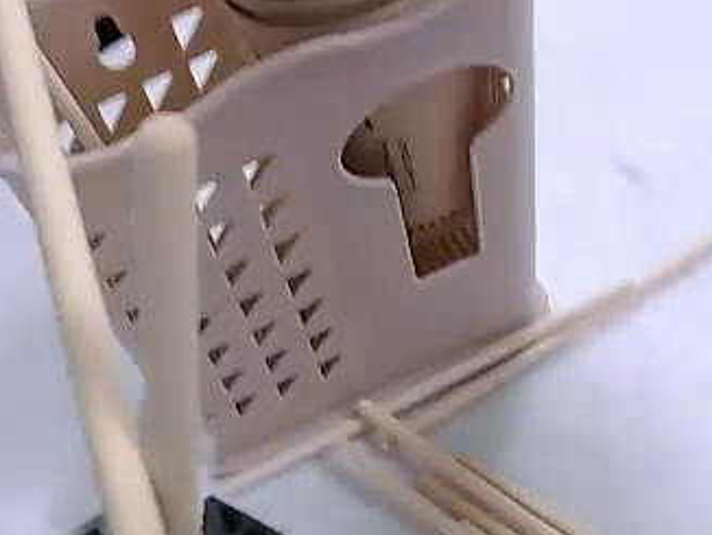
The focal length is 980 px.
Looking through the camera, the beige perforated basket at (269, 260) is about two hundred eighty-seven millimetres away.
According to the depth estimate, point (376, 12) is two hundred thirty-eight millimetres from the camera.
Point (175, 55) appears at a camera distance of three hundred two millimetres.
